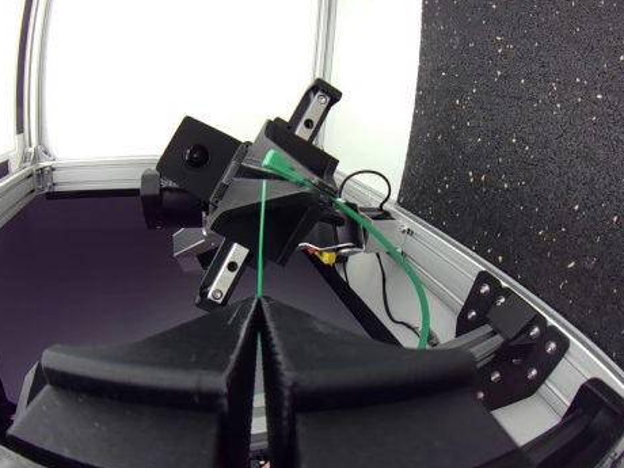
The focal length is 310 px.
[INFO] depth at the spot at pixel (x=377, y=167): 60.0 cm
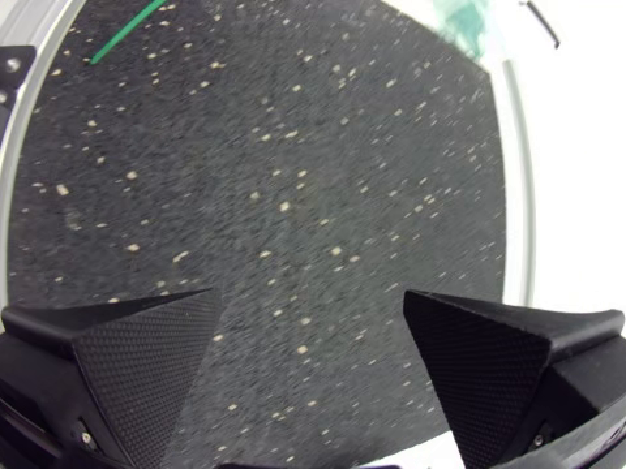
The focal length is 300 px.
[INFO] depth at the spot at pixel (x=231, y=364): 21.6 cm
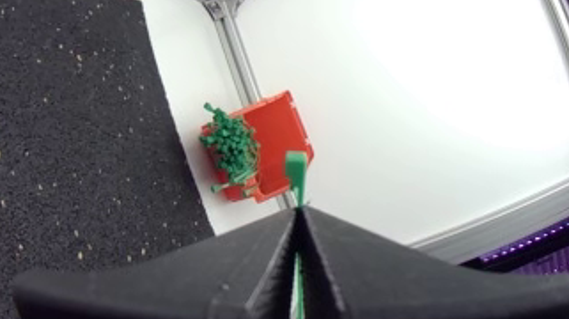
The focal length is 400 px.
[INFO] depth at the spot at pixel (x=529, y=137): 79.4 cm
